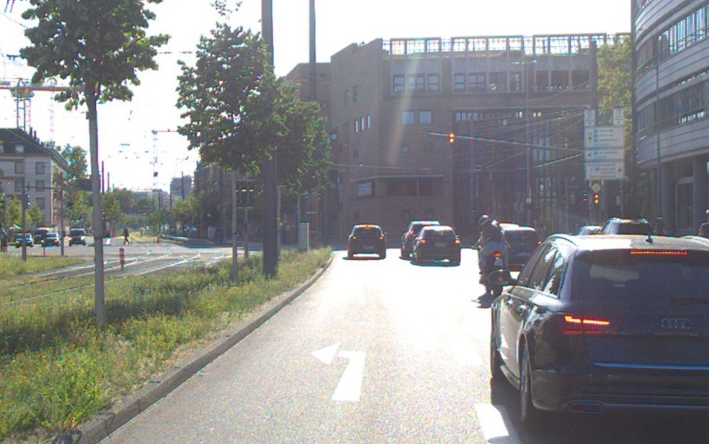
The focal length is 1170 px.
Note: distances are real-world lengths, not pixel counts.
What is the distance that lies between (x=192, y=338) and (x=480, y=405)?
17.0ft

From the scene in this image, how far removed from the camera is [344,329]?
1754cm

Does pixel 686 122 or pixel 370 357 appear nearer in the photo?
pixel 370 357

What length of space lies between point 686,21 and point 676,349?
49733 millimetres

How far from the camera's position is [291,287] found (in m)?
25.1

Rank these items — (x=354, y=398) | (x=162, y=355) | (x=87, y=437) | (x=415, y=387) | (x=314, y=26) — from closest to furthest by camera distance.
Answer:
(x=87, y=437)
(x=354, y=398)
(x=415, y=387)
(x=162, y=355)
(x=314, y=26)

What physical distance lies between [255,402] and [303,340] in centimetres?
548

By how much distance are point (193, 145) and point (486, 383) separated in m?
14.3

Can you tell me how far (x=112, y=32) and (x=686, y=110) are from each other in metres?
45.4

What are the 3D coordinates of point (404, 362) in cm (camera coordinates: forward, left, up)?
(1327, -56, -151)

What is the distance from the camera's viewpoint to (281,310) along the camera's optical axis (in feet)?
66.5

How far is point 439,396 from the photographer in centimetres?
1076

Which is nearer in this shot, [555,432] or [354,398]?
[555,432]

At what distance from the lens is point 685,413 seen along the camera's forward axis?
7.70 m

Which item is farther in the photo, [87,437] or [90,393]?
[90,393]

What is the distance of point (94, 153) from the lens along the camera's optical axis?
13581mm

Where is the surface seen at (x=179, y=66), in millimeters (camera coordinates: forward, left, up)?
(25306, 3811, 3222)

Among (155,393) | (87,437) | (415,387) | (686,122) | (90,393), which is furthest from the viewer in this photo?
(686,122)

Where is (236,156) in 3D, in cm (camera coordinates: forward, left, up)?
(2522, 255, 135)

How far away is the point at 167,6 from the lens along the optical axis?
45.4ft

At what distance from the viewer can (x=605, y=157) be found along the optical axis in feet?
222

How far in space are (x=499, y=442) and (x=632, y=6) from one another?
219 feet

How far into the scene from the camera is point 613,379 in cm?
773
